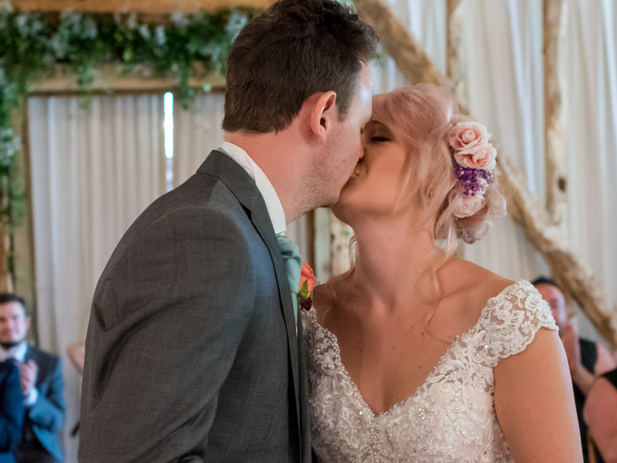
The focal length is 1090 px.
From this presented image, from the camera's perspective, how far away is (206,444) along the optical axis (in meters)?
1.56

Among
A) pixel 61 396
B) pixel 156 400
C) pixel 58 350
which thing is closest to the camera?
pixel 156 400

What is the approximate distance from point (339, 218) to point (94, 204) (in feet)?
17.6

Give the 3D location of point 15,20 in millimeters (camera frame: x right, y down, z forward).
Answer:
(-1855, -1332, 7009)

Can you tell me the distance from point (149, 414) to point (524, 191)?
6.31 m

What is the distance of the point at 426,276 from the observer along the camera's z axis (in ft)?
7.20

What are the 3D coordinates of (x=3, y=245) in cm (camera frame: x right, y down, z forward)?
(-197, 9, 706)

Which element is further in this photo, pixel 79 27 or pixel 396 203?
pixel 79 27

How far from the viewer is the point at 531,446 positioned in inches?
76.1

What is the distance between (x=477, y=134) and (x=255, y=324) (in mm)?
730

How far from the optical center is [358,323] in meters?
2.25

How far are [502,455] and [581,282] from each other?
18.3 ft

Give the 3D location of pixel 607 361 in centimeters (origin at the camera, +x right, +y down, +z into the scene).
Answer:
(174, 76, 633)

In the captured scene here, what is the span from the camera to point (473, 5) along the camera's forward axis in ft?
25.2

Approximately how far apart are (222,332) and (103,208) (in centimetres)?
600

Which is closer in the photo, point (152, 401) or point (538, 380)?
point (152, 401)

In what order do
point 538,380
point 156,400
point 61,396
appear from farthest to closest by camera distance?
point 61,396, point 538,380, point 156,400

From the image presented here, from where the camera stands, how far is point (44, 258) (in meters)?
7.27

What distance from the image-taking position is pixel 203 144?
738cm

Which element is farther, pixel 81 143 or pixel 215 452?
pixel 81 143

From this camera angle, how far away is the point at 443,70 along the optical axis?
25.0 feet

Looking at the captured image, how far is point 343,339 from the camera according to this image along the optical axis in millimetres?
2249

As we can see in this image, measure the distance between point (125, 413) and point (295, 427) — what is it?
1.12ft
